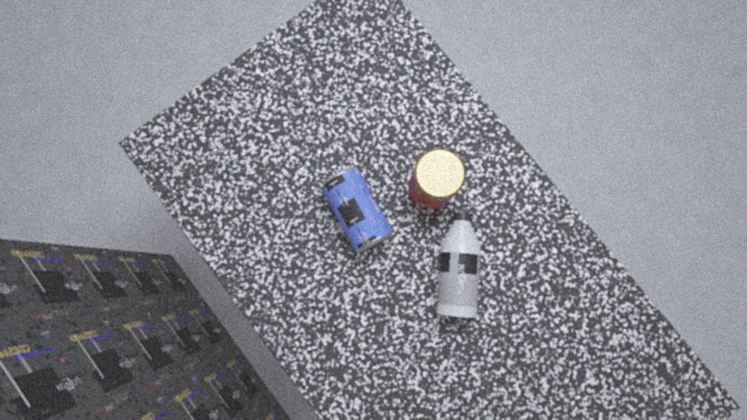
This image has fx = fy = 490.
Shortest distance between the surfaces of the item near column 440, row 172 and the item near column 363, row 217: 2.2 in
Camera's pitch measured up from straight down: 7°
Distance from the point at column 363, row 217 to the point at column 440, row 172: 5.2 in
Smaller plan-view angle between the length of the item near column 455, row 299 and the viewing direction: 3°
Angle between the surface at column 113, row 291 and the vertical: 0°
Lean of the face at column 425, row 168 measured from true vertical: 89°
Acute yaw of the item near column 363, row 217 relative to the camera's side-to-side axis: 62°
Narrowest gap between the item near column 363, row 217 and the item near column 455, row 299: 3.0 in
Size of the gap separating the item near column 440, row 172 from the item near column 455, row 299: 0.7 in
